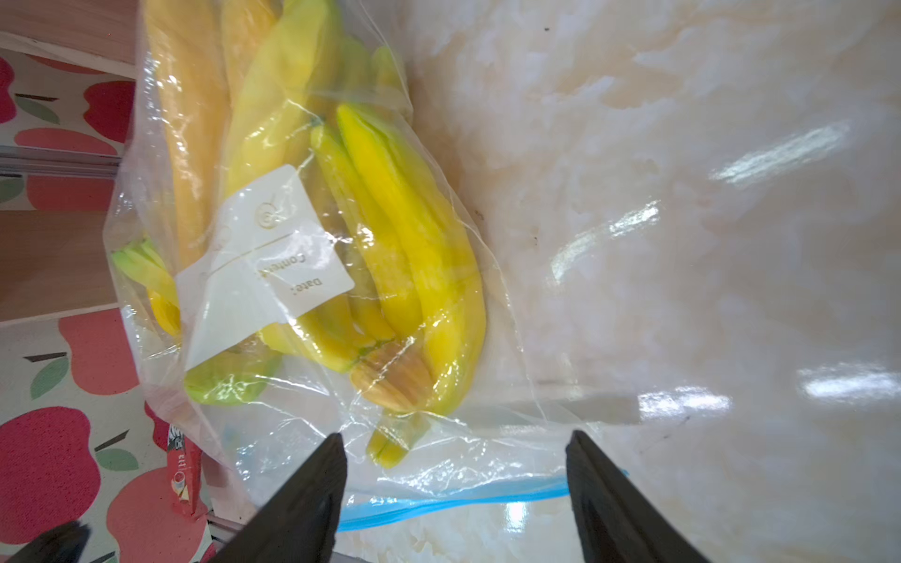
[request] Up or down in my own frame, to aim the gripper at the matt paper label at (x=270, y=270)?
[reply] It's up.
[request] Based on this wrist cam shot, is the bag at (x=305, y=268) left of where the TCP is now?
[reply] yes
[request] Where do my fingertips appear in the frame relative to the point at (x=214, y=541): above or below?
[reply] The fingertips appear above the point at (x=214, y=541) in the frame.
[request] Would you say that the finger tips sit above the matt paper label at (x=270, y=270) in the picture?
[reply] No.
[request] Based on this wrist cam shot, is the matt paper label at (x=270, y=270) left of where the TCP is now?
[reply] yes
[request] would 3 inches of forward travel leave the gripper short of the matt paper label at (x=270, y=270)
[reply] no
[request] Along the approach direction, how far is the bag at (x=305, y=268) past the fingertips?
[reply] 0.058 metres ahead.
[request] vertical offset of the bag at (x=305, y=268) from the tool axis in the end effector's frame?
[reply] Go 0.029 metres up.
